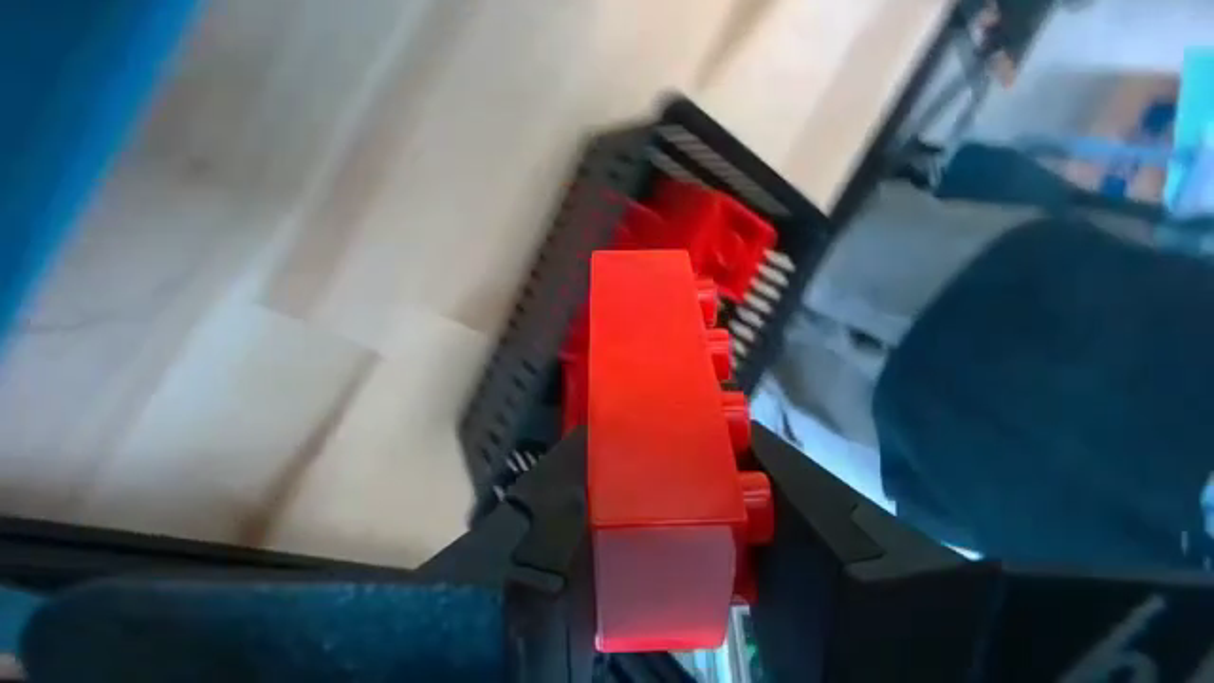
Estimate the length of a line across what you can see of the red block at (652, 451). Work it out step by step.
Actual size ≈ 2.1 cm
Edge pixels: (587, 451), (735, 451)
Size in the image = 735 − 587 = 148 px
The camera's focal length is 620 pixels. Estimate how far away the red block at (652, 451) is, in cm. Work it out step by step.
Depth = focal length × actual size ÷ size in the image = 620 × 2.1 ÷ 148 = 8.8 cm
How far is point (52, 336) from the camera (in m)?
0.160
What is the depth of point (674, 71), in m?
0.240
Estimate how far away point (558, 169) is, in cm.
22.8
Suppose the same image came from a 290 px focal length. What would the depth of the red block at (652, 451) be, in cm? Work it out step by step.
Depth = focal length × actual size ÷ size in the image = 290 × 2.1 ÷ 148 = 4.1 cm
